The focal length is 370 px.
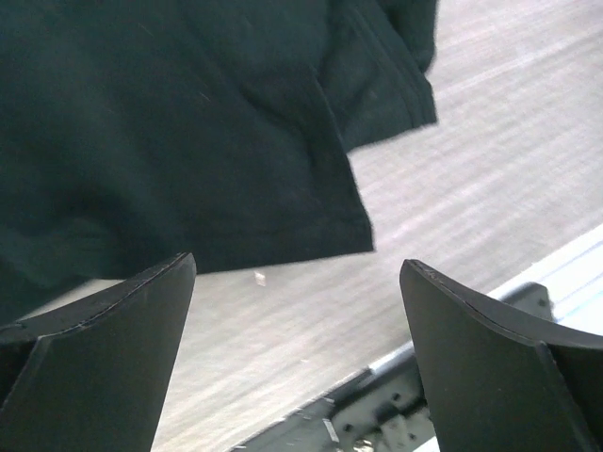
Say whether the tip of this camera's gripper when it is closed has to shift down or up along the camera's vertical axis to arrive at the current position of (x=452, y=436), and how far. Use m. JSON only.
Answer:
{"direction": "down", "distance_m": 0.040}

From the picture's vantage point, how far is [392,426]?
0.263 m

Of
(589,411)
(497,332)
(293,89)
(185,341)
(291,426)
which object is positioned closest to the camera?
(589,411)

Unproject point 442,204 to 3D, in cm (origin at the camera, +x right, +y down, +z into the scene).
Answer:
(9.6, -1.4, 25.2)

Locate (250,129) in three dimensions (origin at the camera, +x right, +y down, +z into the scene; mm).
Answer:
(-27, -49, 189)

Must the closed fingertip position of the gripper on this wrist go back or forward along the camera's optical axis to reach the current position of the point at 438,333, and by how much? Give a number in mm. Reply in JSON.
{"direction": "back", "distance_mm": 39}

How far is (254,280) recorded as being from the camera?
0.219 meters

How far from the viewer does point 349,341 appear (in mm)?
248

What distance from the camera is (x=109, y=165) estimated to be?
0.582 feet

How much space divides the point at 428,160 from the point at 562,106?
12.4 cm

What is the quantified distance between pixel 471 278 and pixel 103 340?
25.5 centimetres

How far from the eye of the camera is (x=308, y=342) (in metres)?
0.238

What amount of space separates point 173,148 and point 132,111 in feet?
0.081

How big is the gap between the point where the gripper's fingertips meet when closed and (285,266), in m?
0.074

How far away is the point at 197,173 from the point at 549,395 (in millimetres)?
169

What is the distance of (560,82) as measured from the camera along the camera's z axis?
0.875ft

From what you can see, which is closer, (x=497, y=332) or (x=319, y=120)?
(x=497, y=332)

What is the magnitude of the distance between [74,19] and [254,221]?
0.398 feet

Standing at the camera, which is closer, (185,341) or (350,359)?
(185,341)

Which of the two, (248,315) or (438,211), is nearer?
(248,315)

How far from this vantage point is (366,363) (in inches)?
10.08

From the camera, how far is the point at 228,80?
182 millimetres

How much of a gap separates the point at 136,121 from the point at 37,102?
0.040 meters

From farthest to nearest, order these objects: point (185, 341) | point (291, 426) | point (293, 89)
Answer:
point (291, 426) > point (185, 341) > point (293, 89)

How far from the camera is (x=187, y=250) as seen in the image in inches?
7.65

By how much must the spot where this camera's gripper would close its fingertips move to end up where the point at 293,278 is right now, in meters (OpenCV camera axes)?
(-0.003, 0.014, 0.077)

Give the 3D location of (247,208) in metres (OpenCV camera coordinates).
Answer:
(-0.030, -0.009, 0.199)
